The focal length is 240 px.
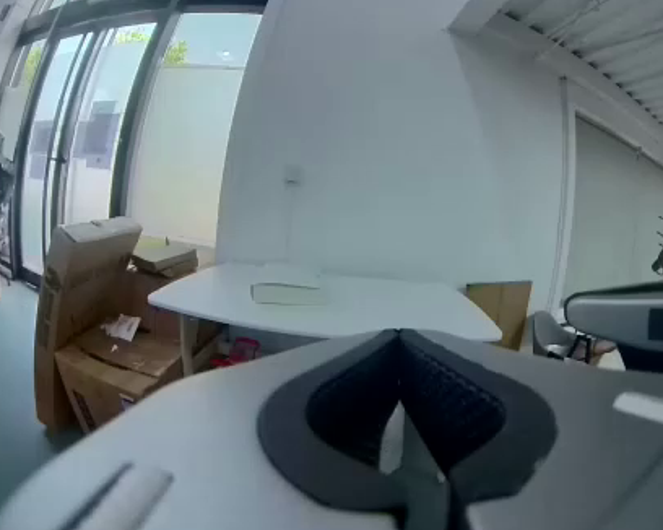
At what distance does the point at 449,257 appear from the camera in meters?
1.342

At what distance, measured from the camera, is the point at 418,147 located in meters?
1.201

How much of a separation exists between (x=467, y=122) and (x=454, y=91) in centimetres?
21.9

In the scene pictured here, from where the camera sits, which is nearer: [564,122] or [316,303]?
[316,303]

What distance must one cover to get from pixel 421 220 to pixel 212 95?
166.4cm

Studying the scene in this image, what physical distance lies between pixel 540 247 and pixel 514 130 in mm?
884

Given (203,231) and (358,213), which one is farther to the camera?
(203,231)

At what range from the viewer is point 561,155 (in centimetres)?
119.8

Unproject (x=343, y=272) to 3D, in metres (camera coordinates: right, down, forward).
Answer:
(0.064, 0.041, 1.361)

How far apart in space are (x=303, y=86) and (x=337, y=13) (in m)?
0.561

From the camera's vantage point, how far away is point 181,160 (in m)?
1.563

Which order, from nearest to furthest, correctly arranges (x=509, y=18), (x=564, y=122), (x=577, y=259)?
(x=509, y=18) → (x=564, y=122) → (x=577, y=259)

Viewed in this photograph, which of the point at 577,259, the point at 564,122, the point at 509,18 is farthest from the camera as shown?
the point at 577,259

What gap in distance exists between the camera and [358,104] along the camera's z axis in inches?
45.60

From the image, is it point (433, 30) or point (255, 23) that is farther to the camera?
point (255, 23)

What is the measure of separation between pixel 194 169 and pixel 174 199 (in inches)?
9.72

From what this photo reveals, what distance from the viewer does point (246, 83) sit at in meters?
1.131

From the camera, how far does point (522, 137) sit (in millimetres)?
1170

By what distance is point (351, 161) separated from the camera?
1231 millimetres

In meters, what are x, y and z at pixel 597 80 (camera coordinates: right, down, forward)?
(2.238, -1.538, 0.901)

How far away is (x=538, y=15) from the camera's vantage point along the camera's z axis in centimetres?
73.5

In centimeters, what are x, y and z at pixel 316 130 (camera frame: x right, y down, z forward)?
(-11.1, -70.2, 119.9)

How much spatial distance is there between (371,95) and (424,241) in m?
0.902
